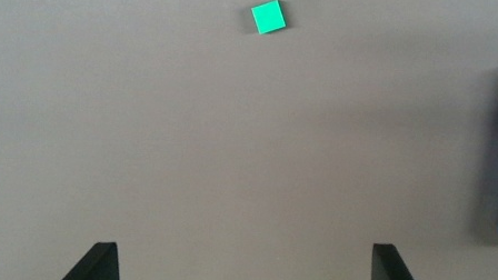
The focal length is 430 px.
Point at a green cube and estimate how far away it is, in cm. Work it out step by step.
Pixel: (267, 18)
Endpoints: (254, 22), (283, 12)
Apparent span = sqrt((283 - 254)^2 + (22 - 12)^2) = 31 px
Real span: about 3.8 cm
Distance = focal length * real span / apparent span = 430 * 3.8 / 31 = 52.7 cm
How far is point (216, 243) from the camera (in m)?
0.670
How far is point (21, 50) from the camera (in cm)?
59.9
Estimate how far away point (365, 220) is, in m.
0.653
